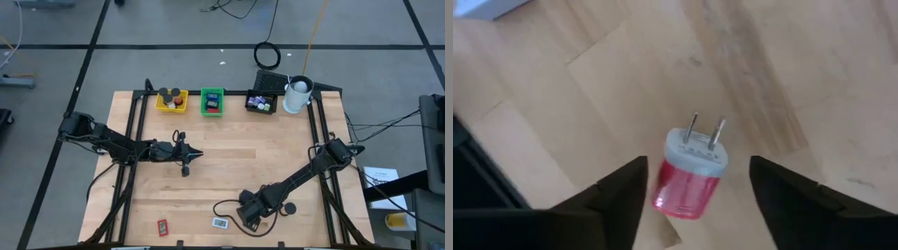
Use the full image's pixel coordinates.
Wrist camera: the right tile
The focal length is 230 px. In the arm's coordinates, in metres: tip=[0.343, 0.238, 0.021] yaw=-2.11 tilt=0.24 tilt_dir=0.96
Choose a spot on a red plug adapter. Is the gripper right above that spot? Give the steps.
Red plug adapter: pixel (689, 182)
Where the gripper would land: (698, 165)
Error right in the image ≈ -0.002 m
Error up in the image ≈ 0.001 m
Image right, in the arm's axes = (cos(yaw), sin(yaw)) = (cos(-2.11), sin(-2.11)) = (-0.513, -0.858)
Image up, in the arm's axes = (-sin(yaw), cos(yaw)) = (0.858, -0.513)
Move = error right × image right + error up × image up = -0.002 × (-0.513, -0.858) + 0.001 × (0.858, -0.513) = (0.002, 0.001) m
Target = tip + move = (0.343, 0.238) + (0.002, 0.001) = (0.345, 0.239) m
Length of the move = √(0.002² + 0.001²) = 0.002 m
Lined up (within 0.02 m)? 0.002 < 0.02, so yes
